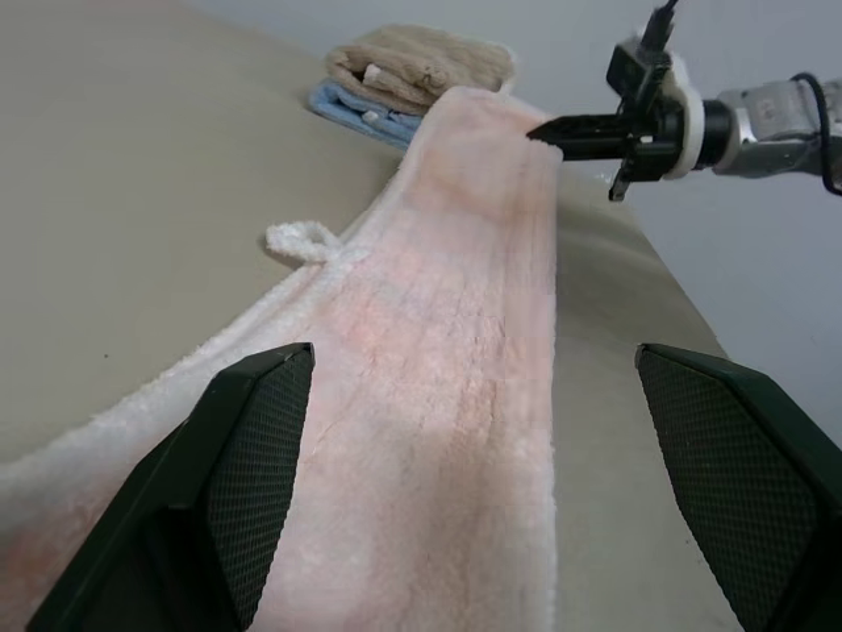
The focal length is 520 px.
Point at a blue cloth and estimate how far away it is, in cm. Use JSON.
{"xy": [332, 102], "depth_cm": 44.1}
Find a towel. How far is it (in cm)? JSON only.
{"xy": [401, 66], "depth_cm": 41.2}
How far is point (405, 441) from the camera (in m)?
0.150
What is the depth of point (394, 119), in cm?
43.7
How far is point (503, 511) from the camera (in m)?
0.143
